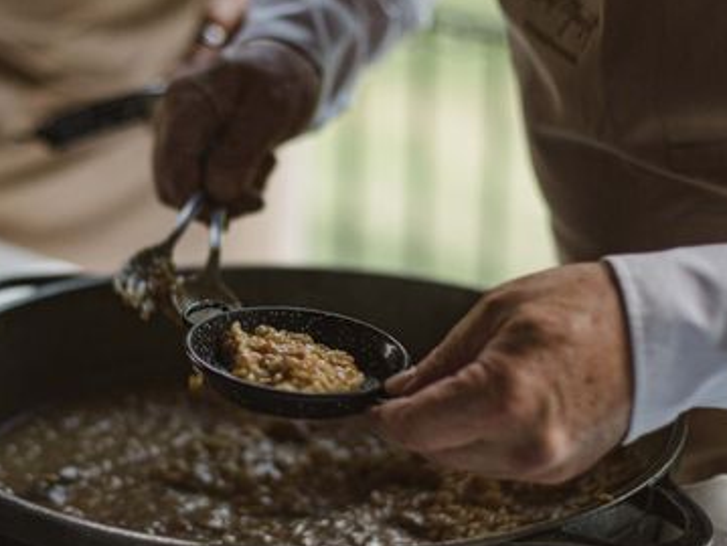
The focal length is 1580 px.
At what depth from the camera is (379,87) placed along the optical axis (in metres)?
7.22

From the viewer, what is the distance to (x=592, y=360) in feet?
3.52

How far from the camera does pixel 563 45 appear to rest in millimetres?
1594

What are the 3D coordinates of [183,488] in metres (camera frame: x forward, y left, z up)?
(1.48, 0.17, -0.20)

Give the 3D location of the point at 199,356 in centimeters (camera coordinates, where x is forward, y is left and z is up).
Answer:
(123, 13, -7)

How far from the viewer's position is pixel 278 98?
1.75 m

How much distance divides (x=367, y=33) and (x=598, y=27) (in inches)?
17.4

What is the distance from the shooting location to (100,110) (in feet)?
6.23

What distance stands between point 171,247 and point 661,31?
52 centimetres

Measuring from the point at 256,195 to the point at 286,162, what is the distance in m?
1.59

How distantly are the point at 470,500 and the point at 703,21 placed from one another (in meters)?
0.48

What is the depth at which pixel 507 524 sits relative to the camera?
1397 mm

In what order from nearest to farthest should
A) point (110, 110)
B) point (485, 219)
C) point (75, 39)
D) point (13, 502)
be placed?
point (13, 502)
point (110, 110)
point (75, 39)
point (485, 219)

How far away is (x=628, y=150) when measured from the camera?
1.56 meters

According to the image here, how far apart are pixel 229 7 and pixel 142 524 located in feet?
3.42

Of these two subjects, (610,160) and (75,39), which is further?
(75,39)

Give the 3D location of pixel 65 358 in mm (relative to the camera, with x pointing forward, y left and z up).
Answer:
(1687, 321, -92)

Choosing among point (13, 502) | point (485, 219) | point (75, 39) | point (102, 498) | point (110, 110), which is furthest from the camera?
point (485, 219)

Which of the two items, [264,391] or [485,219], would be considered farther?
[485,219]

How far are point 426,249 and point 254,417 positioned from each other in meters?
4.00

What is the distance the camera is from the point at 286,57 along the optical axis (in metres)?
1.78

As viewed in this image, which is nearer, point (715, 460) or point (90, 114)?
point (715, 460)

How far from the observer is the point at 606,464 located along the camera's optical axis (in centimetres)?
148
